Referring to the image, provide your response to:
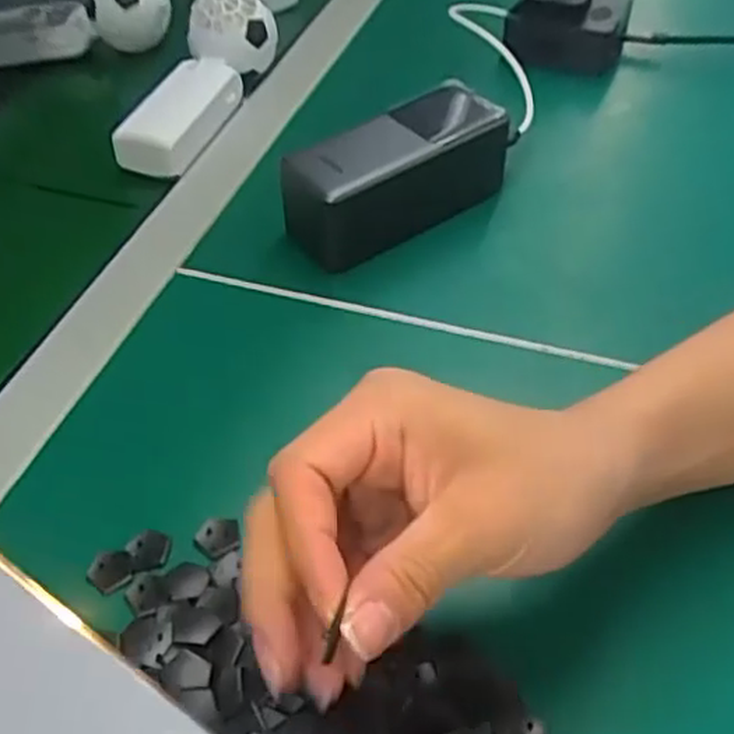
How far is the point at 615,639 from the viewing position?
11.80 inches

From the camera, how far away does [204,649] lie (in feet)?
0.96

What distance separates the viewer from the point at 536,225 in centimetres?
48.7

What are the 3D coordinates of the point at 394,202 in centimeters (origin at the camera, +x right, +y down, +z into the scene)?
(1.5, -8.9, 44.8)

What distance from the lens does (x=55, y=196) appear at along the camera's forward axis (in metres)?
0.53

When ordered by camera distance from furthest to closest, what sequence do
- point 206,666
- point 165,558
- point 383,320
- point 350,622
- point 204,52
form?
point 204,52, point 383,320, point 165,558, point 206,666, point 350,622

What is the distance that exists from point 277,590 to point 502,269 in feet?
0.88

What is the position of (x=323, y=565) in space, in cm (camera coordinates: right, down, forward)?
(-1.2, 5.3, 21.3)

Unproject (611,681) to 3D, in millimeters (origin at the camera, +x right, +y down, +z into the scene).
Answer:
(89, 115, 293)

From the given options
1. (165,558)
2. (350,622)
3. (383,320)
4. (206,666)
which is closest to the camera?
(350,622)

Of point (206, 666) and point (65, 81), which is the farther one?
point (65, 81)

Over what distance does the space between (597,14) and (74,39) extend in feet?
1.30

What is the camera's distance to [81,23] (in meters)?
0.64

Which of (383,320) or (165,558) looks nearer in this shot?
(165,558)

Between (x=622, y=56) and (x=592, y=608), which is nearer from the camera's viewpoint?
(x=592, y=608)

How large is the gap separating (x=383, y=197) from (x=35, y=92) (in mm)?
366

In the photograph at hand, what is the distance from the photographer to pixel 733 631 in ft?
0.97

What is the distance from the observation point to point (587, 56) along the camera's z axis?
0.59 metres

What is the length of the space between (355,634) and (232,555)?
5.33 inches

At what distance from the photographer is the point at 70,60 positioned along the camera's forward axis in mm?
658

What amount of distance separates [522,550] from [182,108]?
16.76 inches

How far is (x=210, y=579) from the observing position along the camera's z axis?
32.1cm

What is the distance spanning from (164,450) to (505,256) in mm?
211
